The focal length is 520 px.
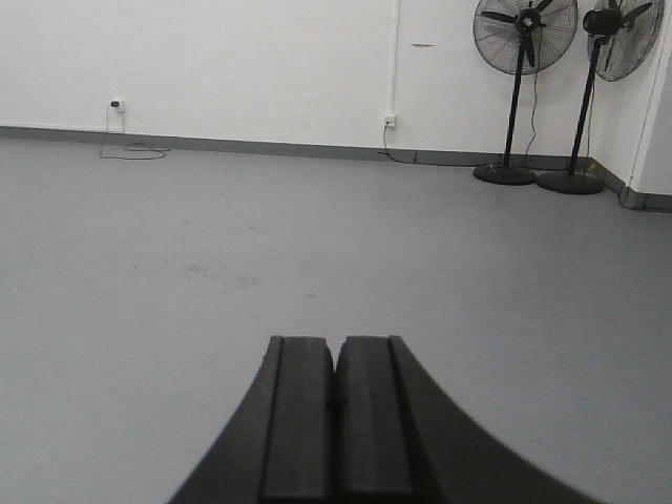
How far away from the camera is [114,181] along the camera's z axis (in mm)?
3277

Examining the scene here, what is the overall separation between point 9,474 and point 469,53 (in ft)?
10.669

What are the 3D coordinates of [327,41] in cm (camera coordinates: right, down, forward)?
(-6.7, -132.6, 356.3)

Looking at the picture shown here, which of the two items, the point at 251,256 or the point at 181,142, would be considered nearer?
the point at 251,256

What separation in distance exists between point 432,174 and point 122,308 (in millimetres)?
2246

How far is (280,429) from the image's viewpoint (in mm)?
102

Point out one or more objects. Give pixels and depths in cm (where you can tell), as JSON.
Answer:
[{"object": "white wall", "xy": [211, 51], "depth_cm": 373.0}, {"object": "loose cable", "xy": [133, 147]}]

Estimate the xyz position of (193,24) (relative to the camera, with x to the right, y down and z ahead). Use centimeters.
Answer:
(-100.2, -148.2, 367.6)

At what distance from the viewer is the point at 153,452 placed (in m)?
1.275

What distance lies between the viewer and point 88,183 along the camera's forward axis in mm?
3247

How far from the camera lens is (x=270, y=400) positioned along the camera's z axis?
0.362ft

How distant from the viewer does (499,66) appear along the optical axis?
3.357m

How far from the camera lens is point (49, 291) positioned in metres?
1.995

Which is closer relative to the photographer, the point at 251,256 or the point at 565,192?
the point at 251,256

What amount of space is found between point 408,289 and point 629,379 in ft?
2.577

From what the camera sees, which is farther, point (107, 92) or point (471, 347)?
point (107, 92)

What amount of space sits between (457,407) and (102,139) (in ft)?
14.826

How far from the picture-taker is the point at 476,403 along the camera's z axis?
4.747 ft
